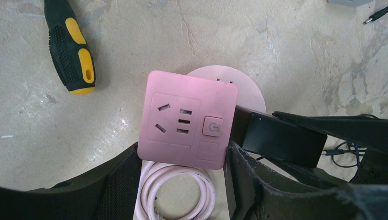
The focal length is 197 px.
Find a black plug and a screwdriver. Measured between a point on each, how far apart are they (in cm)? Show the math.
Black plug: pixel (279, 139), depth ~ 14.8 cm
Screwdriver: pixel (70, 46), depth ~ 15.6 cm
Gap in the image plane ~ 17.9 cm
Depth gap = 15.6 - 14.8 = 0.8 cm
Distance = sqrt(gap in the image plane**2 + depth gap**2) = sqrt(17.9**2 + 0.8**2) = 17.9 cm
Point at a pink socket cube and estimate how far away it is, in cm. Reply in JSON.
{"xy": [187, 119], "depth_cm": 12.5}
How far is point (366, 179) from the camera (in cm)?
15.2
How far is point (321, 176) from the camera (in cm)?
14.2
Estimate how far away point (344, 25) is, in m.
0.24
